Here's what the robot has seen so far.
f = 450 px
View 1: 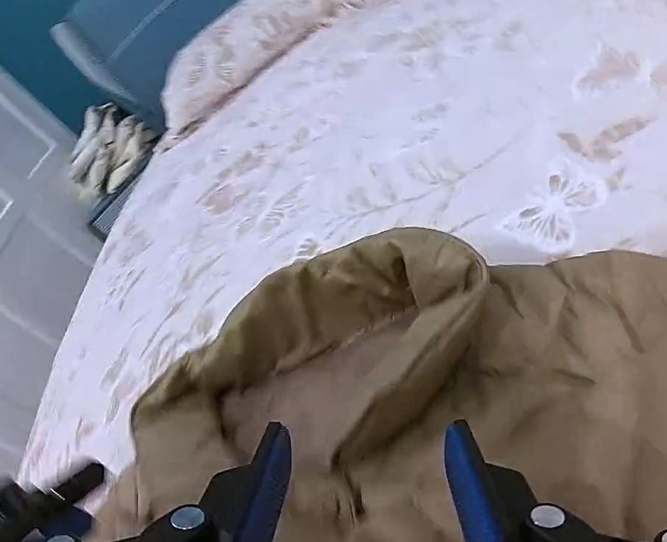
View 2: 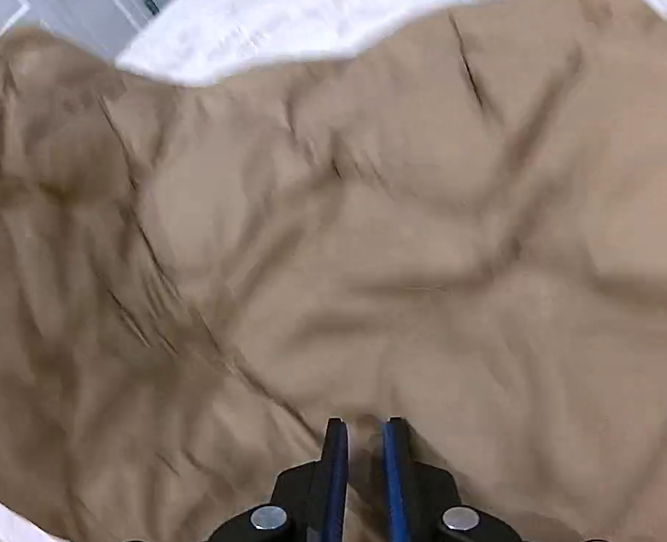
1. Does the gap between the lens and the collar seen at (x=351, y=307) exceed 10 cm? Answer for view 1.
yes
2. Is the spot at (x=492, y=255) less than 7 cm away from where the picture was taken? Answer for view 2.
no
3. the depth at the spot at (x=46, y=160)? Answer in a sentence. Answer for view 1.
The camera's distance to the spot at (x=46, y=160) comes out to 156.7 cm.
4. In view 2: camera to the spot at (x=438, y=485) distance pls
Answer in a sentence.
The distance between the lens and the spot at (x=438, y=485) is 8.4 cm.
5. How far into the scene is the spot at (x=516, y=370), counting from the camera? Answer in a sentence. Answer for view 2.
Measured from the camera, the spot at (x=516, y=370) is 12.4 cm away.
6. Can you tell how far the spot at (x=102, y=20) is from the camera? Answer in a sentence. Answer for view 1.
The spot at (x=102, y=20) lies at roughly 122.2 cm from the camera.
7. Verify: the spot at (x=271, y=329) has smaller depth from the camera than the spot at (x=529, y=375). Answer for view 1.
no
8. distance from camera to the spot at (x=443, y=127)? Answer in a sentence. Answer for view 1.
As far as I can tell, the spot at (x=443, y=127) is 36.8 cm from the camera.
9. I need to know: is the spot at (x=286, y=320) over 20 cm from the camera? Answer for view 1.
yes
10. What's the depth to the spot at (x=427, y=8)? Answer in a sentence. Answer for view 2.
From the lens, the spot at (x=427, y=8) is about 34.6 cm away.
